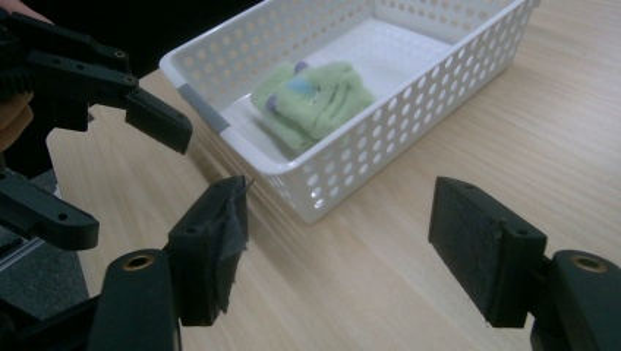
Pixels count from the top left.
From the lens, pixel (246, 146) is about 0.201m away.
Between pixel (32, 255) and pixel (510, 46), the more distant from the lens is pixel (32, 255).
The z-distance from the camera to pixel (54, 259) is 1.091m.
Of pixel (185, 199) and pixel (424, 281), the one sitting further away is pixel (185, 199).
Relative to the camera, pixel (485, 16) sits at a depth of 0.314m.
